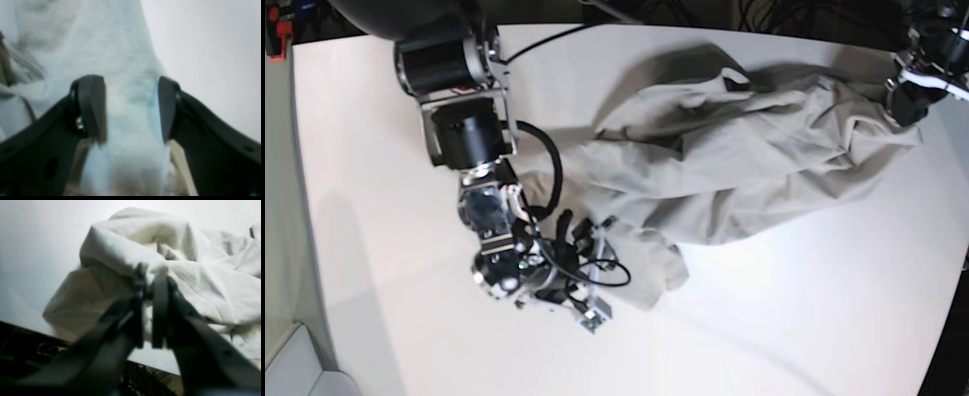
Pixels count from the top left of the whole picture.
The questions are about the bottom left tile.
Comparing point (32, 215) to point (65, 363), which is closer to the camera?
point (65, 363)

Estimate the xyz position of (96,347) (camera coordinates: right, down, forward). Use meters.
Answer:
(-0.012, 0.019, 0.068)

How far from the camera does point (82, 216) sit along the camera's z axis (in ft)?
0.813

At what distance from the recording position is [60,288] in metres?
0.224

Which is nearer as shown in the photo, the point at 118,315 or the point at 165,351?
the point at 118,315

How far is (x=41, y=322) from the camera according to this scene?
0.722 feet

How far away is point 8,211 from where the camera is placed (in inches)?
8.87

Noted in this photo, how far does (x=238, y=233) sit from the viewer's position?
0.319 m

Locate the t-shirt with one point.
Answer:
[215, 277]

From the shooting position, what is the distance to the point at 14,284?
21.8 centimetres

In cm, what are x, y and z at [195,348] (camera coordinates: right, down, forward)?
(2.8, 2.2, 7.1)

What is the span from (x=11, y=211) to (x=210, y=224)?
1.003 feet

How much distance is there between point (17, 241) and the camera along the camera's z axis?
0.224m

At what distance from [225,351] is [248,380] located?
0.013 metres

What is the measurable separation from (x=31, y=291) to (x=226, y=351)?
22.4cm

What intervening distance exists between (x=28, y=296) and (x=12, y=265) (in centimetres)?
3.9

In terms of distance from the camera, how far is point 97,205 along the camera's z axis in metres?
0.255

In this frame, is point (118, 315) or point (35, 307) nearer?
point (118, 315)
